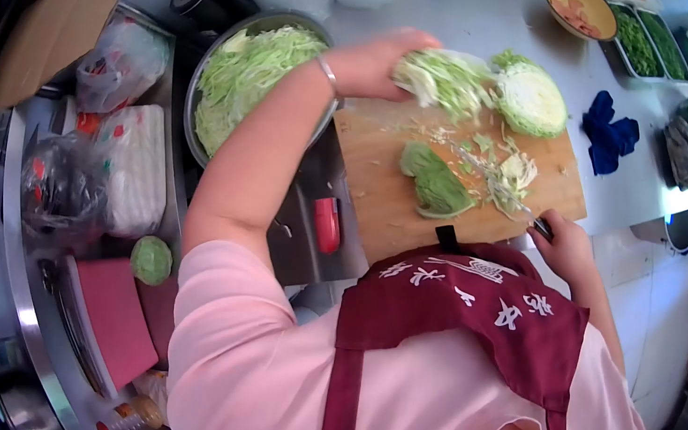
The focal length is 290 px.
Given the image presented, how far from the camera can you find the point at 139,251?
0.502 m

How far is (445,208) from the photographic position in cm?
47.4

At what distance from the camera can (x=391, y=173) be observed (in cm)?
55.4

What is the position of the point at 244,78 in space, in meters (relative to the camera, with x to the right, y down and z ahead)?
(-0.185, -0.253, 0.469)

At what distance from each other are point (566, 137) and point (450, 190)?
0.316m

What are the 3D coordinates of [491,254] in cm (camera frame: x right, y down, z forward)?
(22.6, 5.9, 40.1)

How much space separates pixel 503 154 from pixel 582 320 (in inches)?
15.11

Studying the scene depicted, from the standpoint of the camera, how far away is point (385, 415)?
0.152m

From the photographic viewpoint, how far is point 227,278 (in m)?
0.215

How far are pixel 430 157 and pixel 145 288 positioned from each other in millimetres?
765

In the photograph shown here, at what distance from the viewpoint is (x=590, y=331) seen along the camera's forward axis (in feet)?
0.613

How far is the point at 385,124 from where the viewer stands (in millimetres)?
553

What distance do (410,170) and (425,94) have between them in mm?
228

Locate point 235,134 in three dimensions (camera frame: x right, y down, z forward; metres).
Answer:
(-0.111, -0.082, 0.271)

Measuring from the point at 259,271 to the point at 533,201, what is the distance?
0.506 m

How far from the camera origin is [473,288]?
0.238 metres

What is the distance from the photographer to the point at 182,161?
607mm

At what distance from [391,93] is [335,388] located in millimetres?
284
